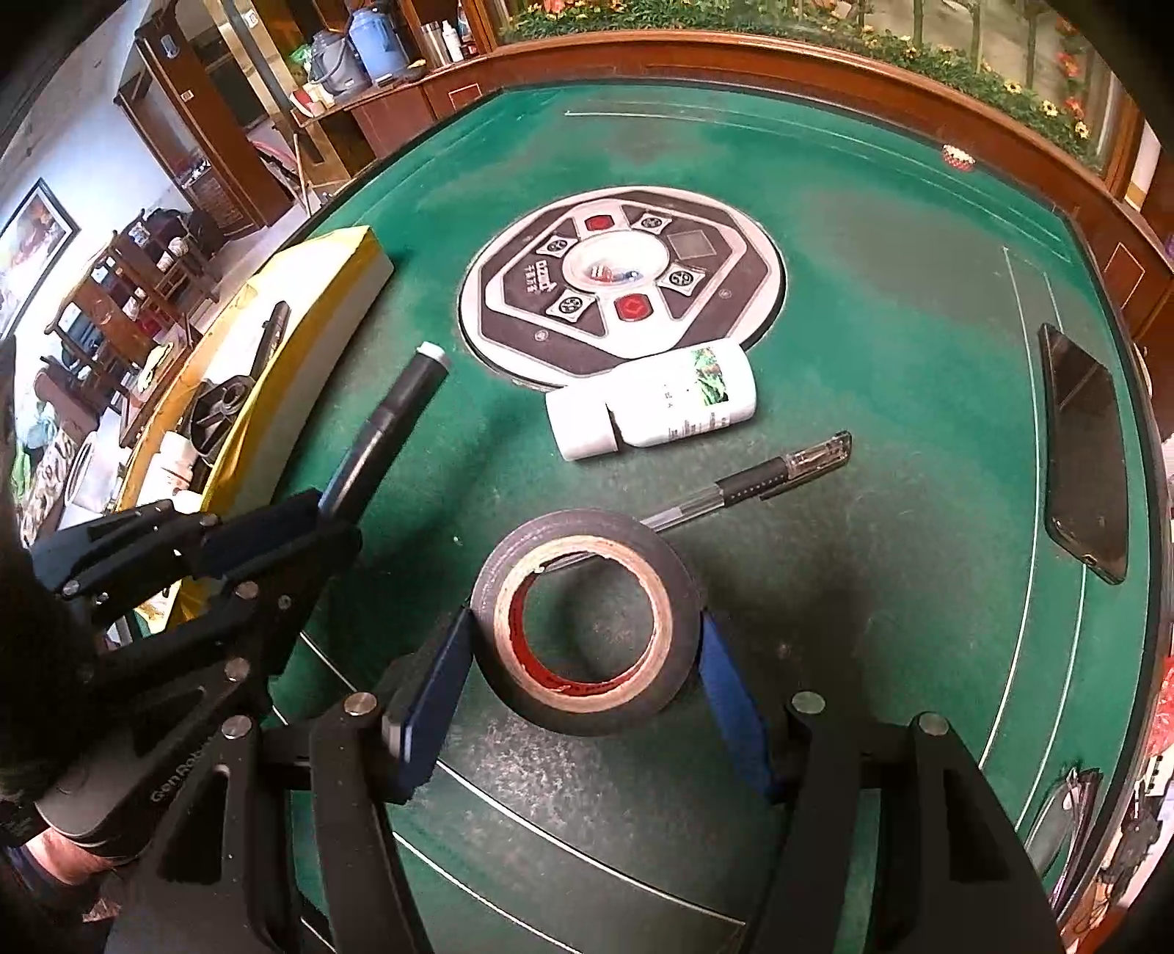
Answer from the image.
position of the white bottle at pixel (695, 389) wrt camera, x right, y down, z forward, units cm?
(4.0, -3.8, 15.8)
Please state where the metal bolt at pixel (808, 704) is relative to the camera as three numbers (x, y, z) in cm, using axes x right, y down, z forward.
(4.3, 4.1, 7.2)
